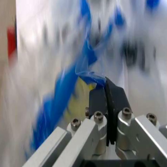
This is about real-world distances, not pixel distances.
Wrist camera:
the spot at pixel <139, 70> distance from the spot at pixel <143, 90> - 24 mm.
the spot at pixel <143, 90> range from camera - 165 mm.
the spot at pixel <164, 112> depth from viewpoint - 144 mm.
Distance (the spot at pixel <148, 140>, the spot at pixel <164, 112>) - 107 mm.
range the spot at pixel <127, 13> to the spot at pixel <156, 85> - 95 mm.
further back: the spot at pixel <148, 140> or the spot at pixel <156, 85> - The spot at pixel <156, 85>.
